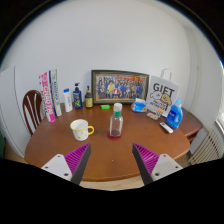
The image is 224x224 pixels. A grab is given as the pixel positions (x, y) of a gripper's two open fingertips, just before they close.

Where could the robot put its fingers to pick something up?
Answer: [[111, 110], [123, 111]]

